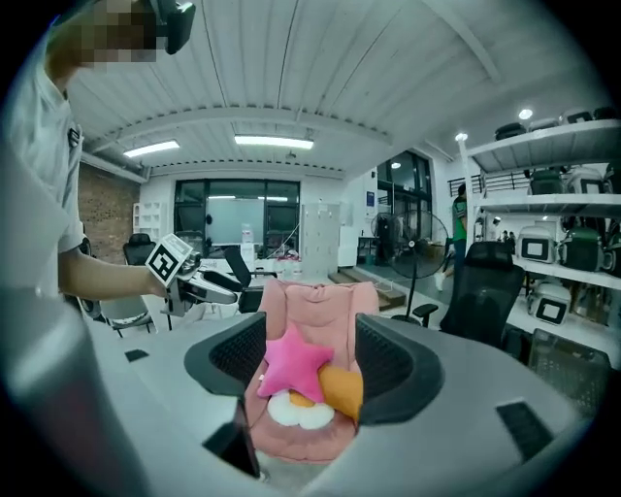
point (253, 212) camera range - 3.7 m.
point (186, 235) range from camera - 3.3 m.
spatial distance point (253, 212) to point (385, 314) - 3.7 m.
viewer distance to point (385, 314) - 1.8 m.
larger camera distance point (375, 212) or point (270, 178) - Point (375, 212).
